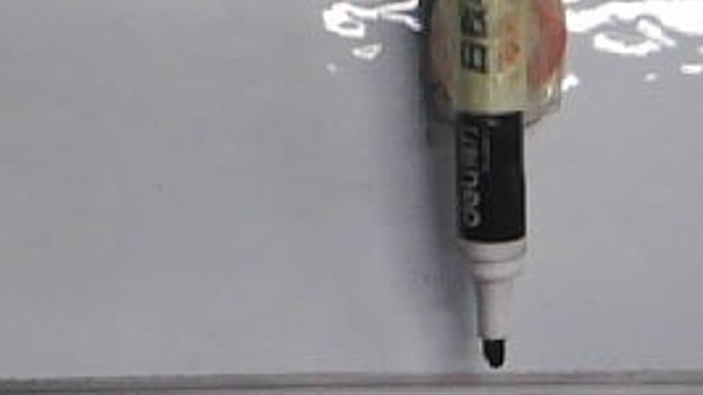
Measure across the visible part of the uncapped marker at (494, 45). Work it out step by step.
Real span ≈ 1.5 cm
Edges: (457, 46), (531, 45)
Span in the image = √((531 - 457)² + (46 - 45)²) = 74 px
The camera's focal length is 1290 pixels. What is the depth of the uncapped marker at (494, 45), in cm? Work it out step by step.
Depth = focal length · real span / span in the image = 1290 · 1.5 / 74 = 26.1 cm
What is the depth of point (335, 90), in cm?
29.0
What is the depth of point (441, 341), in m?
0.296
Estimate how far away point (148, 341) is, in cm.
29.1
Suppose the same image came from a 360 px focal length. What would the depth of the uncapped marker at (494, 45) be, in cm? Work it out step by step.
Depth = focal length · real span / span in the image = 360 · 1.5 / 74 = 7.3 cm
